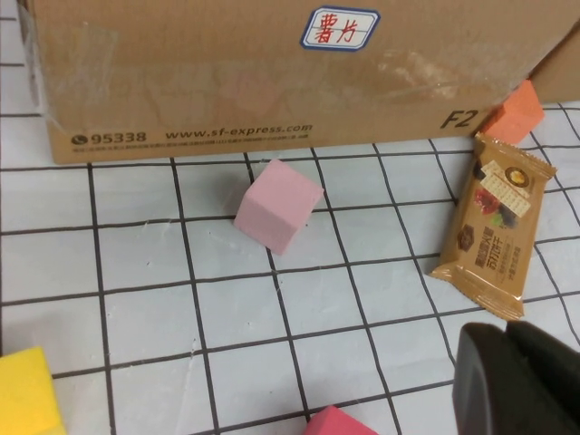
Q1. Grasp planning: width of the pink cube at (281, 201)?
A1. 4 centimetres

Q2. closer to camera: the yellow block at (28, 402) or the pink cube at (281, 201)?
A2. That's the yellow block.

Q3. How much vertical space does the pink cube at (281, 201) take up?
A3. It's 4 centimetres tall.

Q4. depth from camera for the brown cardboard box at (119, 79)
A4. It's roughly 27 centimetres from the lens.

